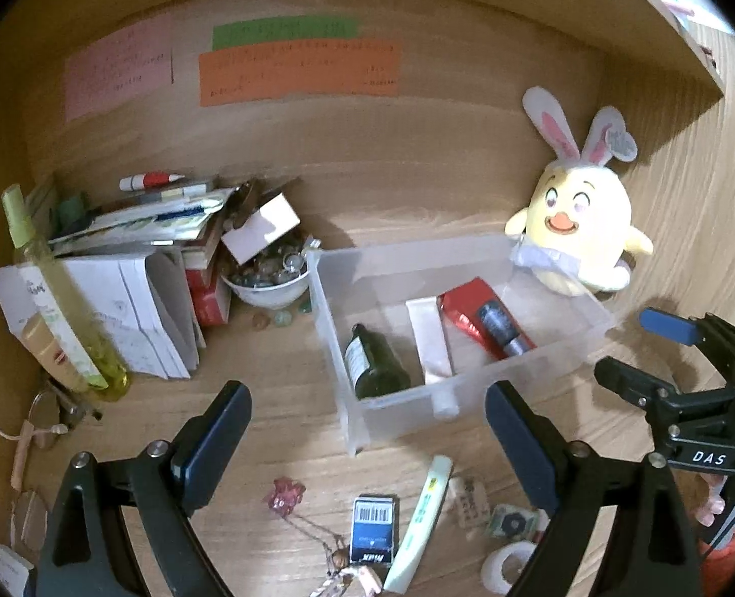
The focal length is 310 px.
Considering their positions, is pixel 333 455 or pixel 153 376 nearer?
pixel 333 455

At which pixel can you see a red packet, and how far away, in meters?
[463,309], 0.305 meters

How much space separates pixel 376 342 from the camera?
24.5 centimetres

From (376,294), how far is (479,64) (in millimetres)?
298

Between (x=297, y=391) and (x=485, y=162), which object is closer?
(x=297, y=391)

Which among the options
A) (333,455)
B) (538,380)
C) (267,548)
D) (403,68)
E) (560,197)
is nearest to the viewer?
(267,548)

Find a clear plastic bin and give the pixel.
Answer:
(592, 321)

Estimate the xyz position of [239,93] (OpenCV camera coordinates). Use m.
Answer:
(-0.128, -0.205, 0.243)

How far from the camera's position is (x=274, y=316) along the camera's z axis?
0.315 m

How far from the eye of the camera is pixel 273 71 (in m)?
0.237

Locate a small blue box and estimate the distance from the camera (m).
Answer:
(374, 529), 0.162 m

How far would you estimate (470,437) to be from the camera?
223 millimetres

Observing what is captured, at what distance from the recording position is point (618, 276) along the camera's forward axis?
10.92 inches

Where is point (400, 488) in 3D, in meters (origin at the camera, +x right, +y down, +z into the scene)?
(0.024, 0.135, 0.192)

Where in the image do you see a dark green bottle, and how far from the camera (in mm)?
(377, 364), 213 mm

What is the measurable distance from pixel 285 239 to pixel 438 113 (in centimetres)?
22.5

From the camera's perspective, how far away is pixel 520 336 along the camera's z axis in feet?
0.866

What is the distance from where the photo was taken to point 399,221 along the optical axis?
387 mm

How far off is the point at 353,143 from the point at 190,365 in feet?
0.926

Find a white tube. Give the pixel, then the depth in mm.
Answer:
(430, 341), 284 mm

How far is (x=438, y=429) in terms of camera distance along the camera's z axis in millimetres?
230

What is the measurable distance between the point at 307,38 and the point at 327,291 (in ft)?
0.863

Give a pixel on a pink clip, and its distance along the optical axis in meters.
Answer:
(284,493), 0.181 meters
